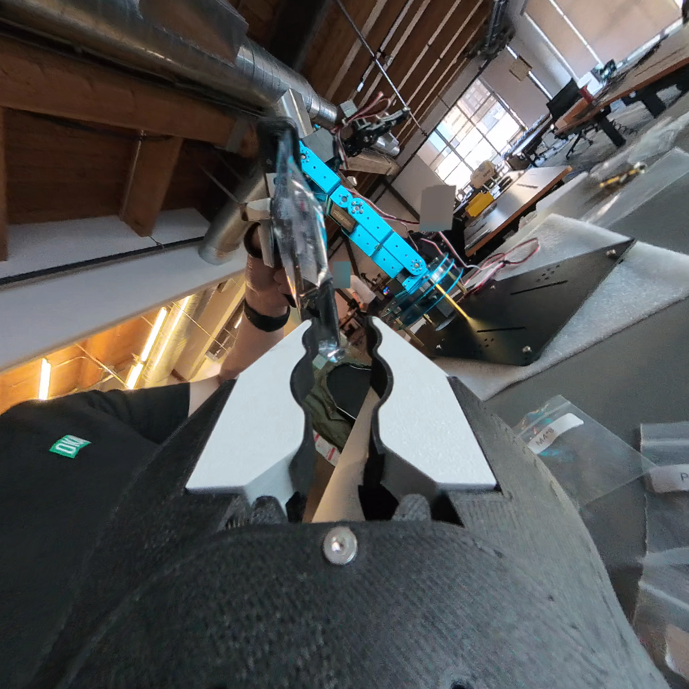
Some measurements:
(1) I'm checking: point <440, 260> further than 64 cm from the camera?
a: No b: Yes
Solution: a: No
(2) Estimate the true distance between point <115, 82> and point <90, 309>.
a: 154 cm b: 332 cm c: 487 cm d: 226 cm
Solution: a: 154 cm
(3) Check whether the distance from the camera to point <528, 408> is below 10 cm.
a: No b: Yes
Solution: a: No
